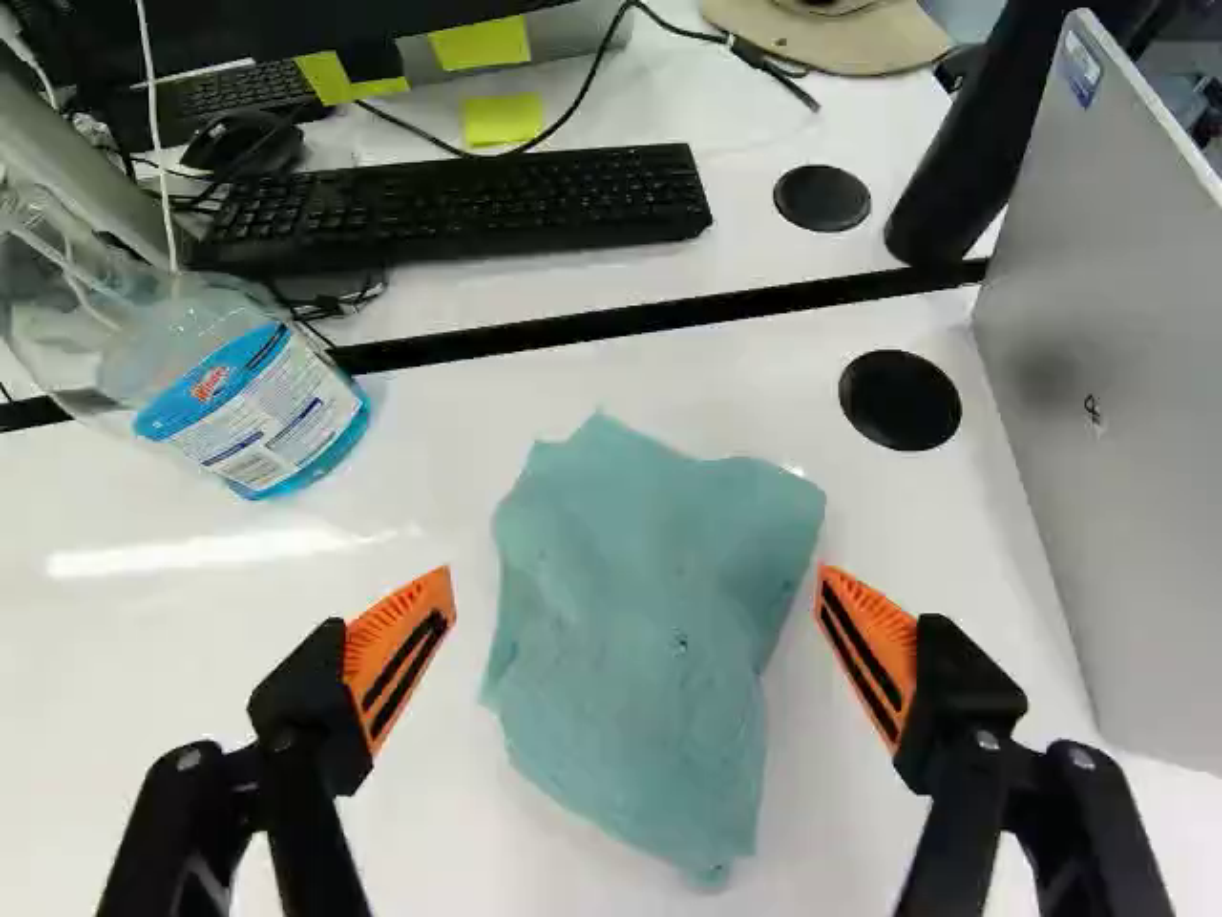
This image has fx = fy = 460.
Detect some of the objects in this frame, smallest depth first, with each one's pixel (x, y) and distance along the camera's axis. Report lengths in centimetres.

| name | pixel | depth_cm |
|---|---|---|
| teal cloth | [648, 589] | 25.5 |
| yellow sticky note | [325, 73] | 34.3 |
| yellow sticky note | [503, 41] | 36.6 |
| black keyboard | [373, 216] | 39.4 |
| black computer mouse | [251, 142] | 43.7 |
| yellow sticky note | [520, 117] | 47.8 |
| black keyboard | [186, 106] | 48.0 |
| gray metal panel | [579, 27] | 49.0 |
| beige cap | [837, 37] | 49.6 |
| black cable | [753, 56] | 50.2 |

